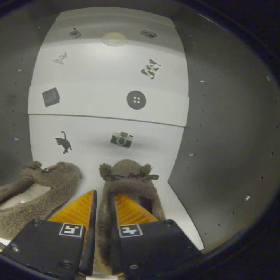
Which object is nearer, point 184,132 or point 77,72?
point 77,72

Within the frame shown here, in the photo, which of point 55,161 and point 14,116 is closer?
point 14,116

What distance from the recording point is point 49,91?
0.183m

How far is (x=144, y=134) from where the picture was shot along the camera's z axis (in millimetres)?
252

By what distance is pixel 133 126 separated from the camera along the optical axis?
0.804 feet

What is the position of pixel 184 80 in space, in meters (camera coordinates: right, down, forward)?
(0.112, -0.148, 0.241)

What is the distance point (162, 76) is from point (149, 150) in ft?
0.595

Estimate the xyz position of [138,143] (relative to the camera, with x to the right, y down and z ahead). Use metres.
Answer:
(-0.002, 0.009, 0.255)

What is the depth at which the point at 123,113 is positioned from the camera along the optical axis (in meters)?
0.231

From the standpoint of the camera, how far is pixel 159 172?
285 mm

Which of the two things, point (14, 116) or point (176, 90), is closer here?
point (14, 116)

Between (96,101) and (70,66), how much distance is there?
10.7 cm

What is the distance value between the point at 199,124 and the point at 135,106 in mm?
130

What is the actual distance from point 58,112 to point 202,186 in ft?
1.011

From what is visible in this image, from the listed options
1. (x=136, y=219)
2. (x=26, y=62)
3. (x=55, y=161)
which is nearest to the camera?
(x=136, y=219)

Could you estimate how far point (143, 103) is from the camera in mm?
234

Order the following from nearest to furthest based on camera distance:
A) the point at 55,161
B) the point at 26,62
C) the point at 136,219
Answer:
the point at 136,219
the point at 26,62
the point at 55,161

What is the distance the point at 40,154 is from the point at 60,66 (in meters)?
0.236

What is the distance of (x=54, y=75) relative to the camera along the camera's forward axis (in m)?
0.177

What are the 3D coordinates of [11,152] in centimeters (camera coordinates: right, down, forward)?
(-23.0, 2.8, 13.7)

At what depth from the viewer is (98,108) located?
21.9 centimetres

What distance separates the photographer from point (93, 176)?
0.850 ft

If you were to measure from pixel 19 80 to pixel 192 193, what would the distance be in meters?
0.408
